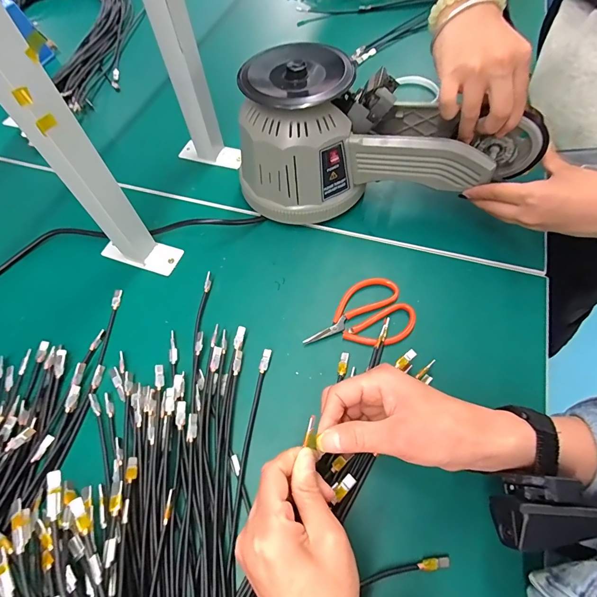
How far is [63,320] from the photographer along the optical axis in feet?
1.310

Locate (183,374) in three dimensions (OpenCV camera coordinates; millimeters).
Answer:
(-113, 74, 349)

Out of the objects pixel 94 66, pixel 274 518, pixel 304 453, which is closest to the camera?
pixel 274 518

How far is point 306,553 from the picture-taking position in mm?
206

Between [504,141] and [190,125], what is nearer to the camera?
[504,141]

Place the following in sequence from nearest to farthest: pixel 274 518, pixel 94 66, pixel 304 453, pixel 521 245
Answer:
pixel 274 518
pixel 304 453
pixel 521 245
pixel 94 66

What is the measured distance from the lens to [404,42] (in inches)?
24.41

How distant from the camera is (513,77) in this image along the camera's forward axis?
11.99 inches

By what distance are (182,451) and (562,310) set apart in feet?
2.353

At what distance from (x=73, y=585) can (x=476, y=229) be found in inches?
19.77

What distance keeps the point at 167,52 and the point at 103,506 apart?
450 millimetres

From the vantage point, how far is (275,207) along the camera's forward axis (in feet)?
1.400

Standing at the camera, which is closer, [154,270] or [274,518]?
[274,518]

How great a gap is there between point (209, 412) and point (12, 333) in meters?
0.250

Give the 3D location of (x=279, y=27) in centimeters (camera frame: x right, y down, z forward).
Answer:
(-4.1, -59.7, 78.3)

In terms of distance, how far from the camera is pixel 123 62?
26.24 inches

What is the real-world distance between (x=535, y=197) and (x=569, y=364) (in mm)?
1756

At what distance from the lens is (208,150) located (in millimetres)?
500

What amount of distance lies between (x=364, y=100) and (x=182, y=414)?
35.9 cm

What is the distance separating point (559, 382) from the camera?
1731 mm

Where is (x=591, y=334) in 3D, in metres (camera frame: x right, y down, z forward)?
(1.271, 0.155, 1.543)

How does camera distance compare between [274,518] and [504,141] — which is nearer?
[274,518]

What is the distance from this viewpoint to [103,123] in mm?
590
